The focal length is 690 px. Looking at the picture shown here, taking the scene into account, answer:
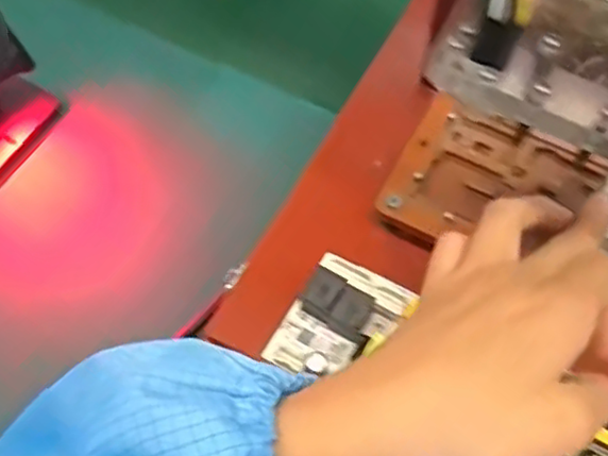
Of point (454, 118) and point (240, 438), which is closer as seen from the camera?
point (240, 438)

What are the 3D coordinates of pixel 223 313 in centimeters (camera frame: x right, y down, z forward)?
(-3.8, 4.2, 33.6)

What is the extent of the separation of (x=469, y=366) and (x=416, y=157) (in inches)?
6.03

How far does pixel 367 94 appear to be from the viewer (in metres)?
0.389

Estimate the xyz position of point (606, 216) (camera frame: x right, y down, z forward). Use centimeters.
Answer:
(13.7, -0.5, 30.5)

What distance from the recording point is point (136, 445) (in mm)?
208

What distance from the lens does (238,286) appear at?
343 millimetres

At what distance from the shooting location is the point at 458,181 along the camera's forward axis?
348 mm

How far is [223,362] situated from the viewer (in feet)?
0.827

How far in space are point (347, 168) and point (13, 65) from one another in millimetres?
219

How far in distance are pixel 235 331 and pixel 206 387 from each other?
0.098 metres

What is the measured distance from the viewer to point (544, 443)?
210 millimetres

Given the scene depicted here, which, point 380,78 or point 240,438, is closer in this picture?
point 240,438

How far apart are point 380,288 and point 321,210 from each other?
2.00 inches

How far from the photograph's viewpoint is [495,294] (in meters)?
0.246

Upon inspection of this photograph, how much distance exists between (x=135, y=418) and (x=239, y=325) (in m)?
0.118

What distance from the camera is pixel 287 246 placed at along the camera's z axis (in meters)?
0.344

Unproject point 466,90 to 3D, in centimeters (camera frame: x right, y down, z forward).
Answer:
(5.9, -4.8, 25.0)

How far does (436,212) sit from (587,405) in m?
0.140

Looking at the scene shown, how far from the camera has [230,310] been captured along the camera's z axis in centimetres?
33.5
